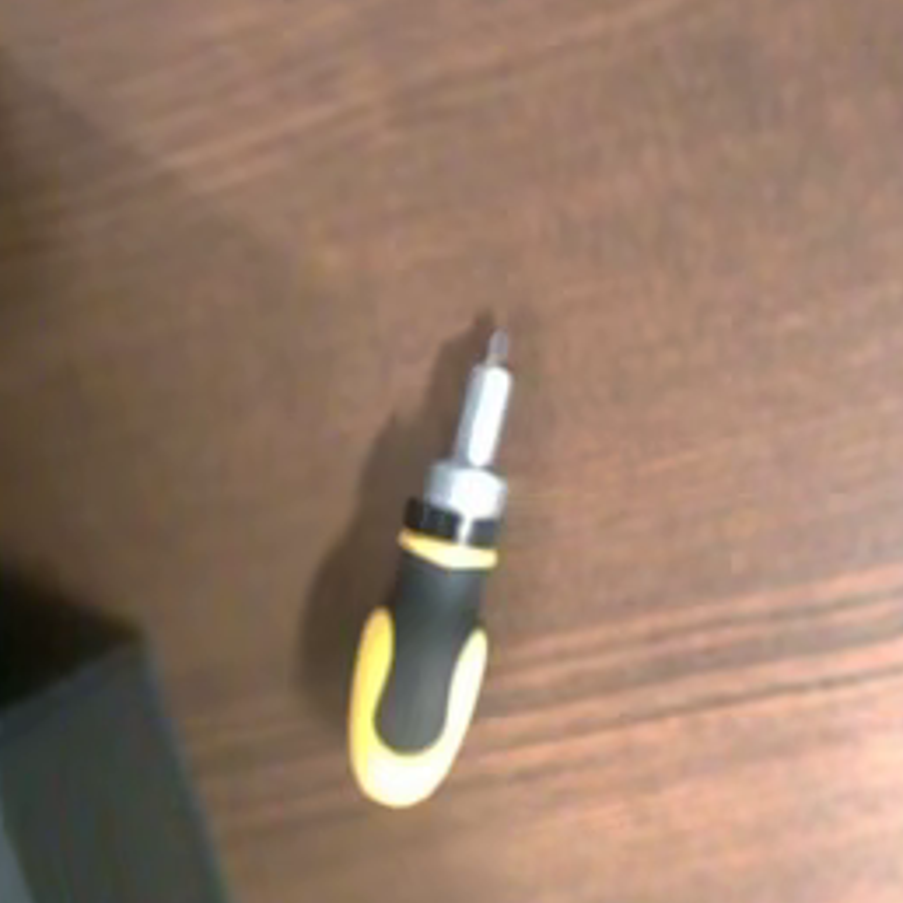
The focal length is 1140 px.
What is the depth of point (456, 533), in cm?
27.1
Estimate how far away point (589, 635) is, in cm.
29.5
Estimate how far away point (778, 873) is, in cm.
29.6
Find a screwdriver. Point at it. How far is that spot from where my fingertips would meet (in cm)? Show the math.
Where the fingertips would meet: pixel (495, 864), depth: about 9.5 cm
Screwdriver: pixel (425, 649), depth: about 26.9 cm
Ahead = object depth - fingertip depth = 26.9 - 9.5 = 17.4 cm
Right of the fingertips: about -1.7 cm
Down from the fingertips: about 1.3 cm
Distance = sqrt(ahead^2 + right^2 + down^2) = sqrt(17.4^2 + (-1.7)^2 + 1.3^2) = 17.5 cm
